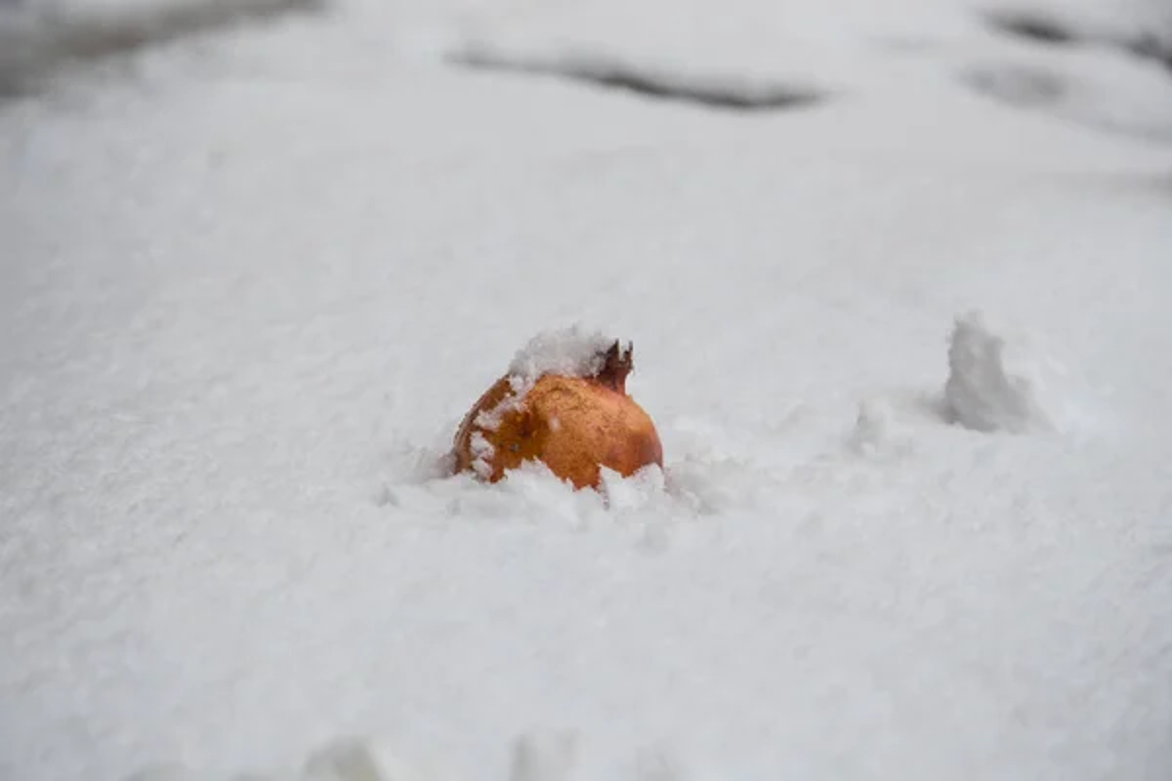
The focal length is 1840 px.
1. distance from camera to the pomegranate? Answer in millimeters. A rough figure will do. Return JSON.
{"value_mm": 733}
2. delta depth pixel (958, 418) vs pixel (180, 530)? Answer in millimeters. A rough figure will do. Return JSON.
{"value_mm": 124}
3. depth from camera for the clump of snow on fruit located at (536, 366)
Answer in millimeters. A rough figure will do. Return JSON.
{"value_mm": 757}
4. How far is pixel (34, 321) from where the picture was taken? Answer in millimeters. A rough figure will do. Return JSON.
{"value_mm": 1012}
